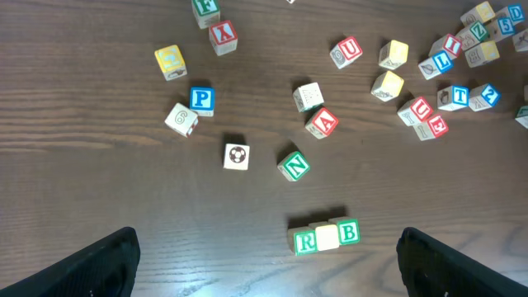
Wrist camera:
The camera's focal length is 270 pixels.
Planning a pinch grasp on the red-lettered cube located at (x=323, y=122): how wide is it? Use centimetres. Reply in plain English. To grasp the red-lettered cube located at (x=323, y=122), the gripper must open about 3.6 centimetres.
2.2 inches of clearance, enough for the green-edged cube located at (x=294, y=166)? yes
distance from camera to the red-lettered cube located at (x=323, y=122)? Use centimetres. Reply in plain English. The camera sees the red-lettered cube located at (x=323, y=122) at a depth of 36.7 centimetres.
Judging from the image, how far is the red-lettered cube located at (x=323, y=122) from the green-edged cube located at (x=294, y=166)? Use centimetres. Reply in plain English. From the red-lettered cube located at (x=323, y=122) to the green-edged cube located at (x=294, y=166) it is 7.4 centimetres.
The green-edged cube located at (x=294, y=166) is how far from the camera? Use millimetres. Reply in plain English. The green-edged cube located at (x=294, y=166) has a depth from the camera of 353 millimetres.
